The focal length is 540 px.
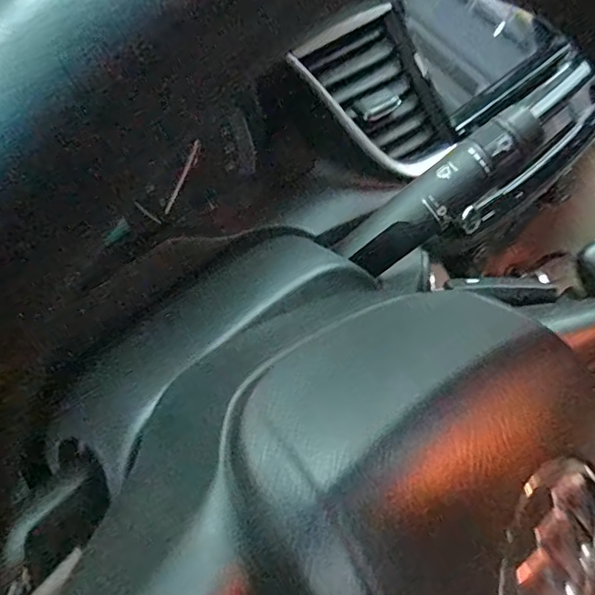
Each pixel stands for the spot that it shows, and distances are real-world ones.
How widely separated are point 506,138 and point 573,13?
2.718 feet

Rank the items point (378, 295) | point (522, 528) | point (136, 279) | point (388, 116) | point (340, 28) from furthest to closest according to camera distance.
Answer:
1. point (388, 116)
2. point (340, 28)
3. point (136, 279)
4. point (378, 295)
5. point (522, 528)

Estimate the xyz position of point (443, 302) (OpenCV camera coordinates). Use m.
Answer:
(0.059, 0.002, 0.217)

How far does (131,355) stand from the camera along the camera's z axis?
282mm

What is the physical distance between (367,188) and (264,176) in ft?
0.251

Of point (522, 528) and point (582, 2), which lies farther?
point (582, 2)

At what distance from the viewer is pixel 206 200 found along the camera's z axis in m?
0.375

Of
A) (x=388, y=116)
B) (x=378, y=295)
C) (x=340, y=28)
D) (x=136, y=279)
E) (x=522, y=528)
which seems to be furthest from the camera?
(x=388, y=116)

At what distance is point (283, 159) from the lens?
393mm

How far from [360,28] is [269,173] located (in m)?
0.116

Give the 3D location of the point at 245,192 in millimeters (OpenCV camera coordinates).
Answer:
(-37, -76, 388)

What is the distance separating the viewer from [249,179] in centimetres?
38.9

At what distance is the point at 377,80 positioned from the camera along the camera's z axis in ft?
1.279

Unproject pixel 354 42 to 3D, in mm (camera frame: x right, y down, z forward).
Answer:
(39, -176, 373)

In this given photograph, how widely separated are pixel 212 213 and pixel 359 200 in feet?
0.357

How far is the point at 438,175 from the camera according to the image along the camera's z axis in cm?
27.8

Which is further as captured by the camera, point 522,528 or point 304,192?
point 304,192

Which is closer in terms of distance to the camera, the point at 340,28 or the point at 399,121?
the point at 340,28

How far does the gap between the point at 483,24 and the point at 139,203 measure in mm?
274

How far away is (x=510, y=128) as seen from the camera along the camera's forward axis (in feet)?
0.887

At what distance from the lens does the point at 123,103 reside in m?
0.328

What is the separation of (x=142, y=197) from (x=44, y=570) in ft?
0.724

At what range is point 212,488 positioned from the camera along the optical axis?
15.4cm
